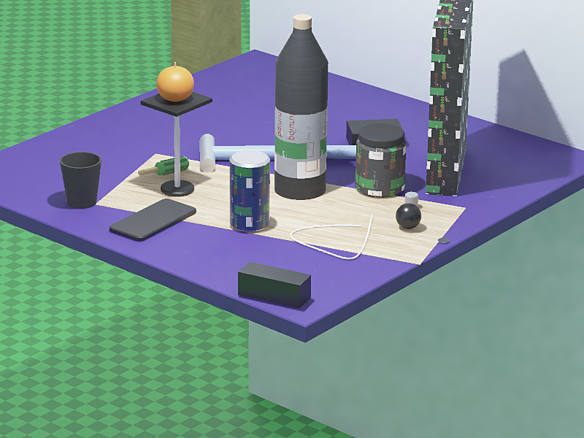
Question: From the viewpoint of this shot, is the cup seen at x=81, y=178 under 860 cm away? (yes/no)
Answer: Yes

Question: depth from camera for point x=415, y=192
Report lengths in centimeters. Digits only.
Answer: 369

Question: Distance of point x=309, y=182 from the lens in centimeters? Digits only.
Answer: 371

